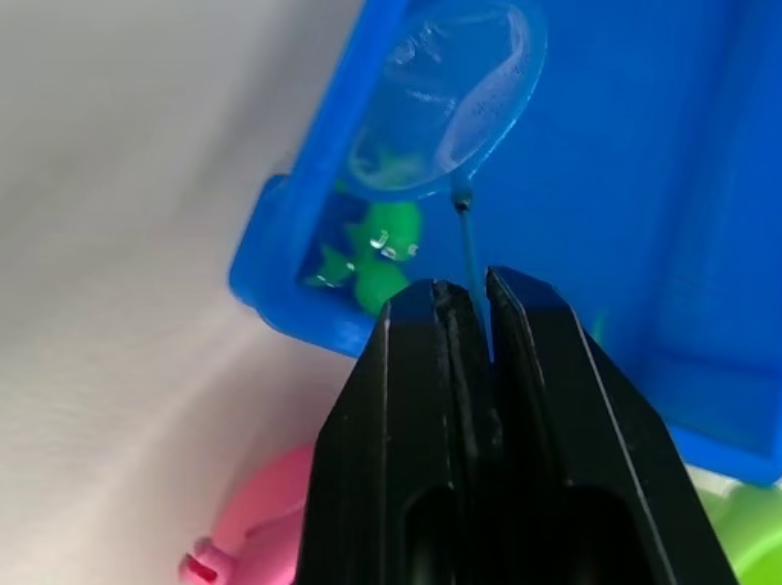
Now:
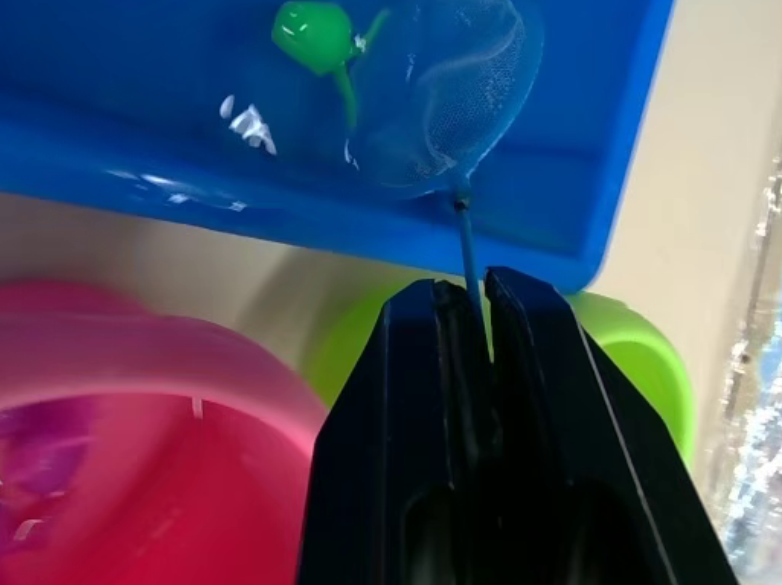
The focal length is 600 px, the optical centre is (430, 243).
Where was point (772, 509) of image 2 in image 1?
out of view
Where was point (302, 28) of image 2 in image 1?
moved
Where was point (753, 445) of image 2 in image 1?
out of view
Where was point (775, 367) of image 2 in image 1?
out of view
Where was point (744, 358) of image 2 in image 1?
out of view
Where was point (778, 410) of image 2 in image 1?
out of view
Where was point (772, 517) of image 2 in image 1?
out of view
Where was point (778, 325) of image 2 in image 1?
out of view
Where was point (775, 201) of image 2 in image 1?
out of view
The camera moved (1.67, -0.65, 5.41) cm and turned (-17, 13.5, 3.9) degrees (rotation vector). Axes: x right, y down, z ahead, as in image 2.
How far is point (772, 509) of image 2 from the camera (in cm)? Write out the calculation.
Same point in image 1: out of view, so can't triangulate
Depth: about 43.4 cm
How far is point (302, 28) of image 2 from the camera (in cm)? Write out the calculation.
Same point in image 1: it moved, so can't triangulate
Depth: about 16.0 cm
